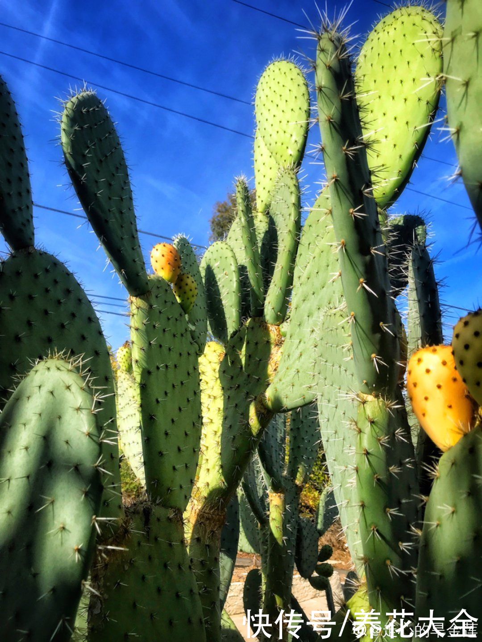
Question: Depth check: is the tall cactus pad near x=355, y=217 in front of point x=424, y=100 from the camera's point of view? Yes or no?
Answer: yes

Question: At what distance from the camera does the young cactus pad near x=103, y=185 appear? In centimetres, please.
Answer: 95.5 centimeters

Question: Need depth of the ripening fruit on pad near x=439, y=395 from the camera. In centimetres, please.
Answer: 69.9 centimeters

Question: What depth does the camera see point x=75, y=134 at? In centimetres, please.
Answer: 94.2 centimeters

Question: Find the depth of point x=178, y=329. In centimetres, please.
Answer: 103.6 centimeters

